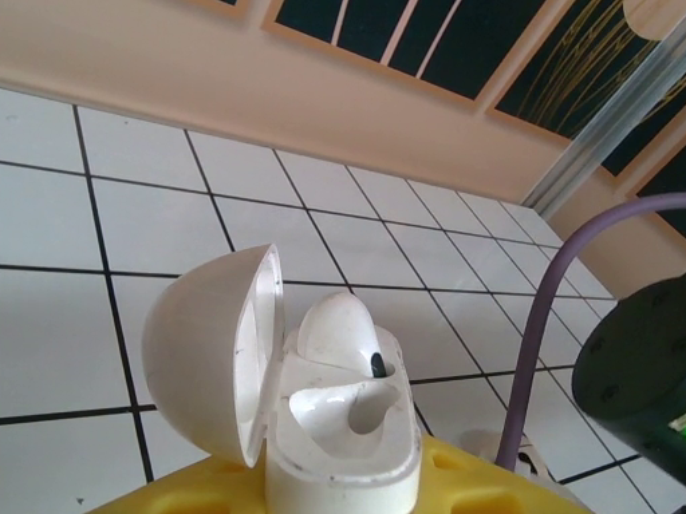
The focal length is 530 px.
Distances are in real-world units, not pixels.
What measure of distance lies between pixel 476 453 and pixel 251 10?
0.434 m

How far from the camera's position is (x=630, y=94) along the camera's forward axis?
81.9 centimetres

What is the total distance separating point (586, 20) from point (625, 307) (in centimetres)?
62.2

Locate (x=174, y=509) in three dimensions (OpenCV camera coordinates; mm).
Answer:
(-23, 34, 69)

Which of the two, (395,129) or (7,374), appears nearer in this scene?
(7,374)

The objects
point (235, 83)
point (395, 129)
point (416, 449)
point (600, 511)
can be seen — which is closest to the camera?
point (416, 449)

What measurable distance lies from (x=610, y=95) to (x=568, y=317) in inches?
15.51

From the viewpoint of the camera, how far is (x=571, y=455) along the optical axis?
0.438 metres

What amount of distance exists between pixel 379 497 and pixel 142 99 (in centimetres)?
52.6

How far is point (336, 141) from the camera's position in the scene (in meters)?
0.658

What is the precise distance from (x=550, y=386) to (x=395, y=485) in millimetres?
485

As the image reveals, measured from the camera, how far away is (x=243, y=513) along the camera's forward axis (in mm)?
67

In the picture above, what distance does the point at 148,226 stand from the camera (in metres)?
0.382

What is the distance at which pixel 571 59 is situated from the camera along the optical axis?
0.733 metres

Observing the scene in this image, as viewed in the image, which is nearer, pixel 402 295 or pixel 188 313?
pixel 188 313

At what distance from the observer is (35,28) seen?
1.425ft

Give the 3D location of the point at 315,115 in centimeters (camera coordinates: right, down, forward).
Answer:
(-3.2, -16.3, 61.7)

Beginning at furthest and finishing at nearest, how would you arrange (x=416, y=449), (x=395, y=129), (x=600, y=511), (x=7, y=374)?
(x=395, y=129)
(x=600, y=511)
(x=7, y=374)
(x=416, y=449)

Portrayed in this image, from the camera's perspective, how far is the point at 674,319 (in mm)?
170

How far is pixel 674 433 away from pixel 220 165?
0.422m

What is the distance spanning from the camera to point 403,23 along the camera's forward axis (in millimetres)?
583

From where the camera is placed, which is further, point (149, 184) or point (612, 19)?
point (612, 19)

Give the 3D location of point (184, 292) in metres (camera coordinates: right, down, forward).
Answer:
(-0.025, 0.006, 0.081)
